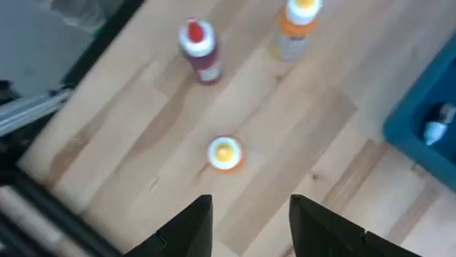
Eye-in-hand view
Should a person facing the camera turn right to look at the orange-collared bottle at (297, 21)?
no
If the orange-collared bottle at (297, 21) is going to bump into the red-capped food coloring bottle at (197, 37) by moving sideways, it has to move which way in the picture, right or left?
left
